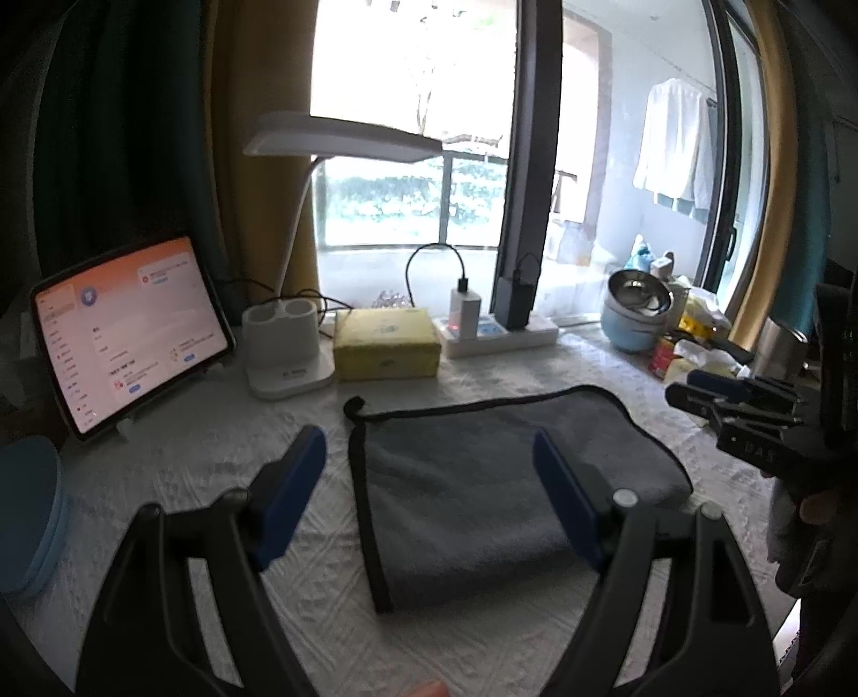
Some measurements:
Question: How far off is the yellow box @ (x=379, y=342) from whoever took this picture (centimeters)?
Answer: 35.8 cm

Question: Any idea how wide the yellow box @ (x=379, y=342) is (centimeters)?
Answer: 11.7 cm

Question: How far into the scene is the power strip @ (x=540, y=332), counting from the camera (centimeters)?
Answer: 47.4 cm

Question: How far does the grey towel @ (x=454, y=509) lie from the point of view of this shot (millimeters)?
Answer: 222 mm

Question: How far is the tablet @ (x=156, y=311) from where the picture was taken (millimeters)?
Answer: 285 mm

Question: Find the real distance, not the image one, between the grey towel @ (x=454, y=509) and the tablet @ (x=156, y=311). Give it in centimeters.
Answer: 37.8 cm

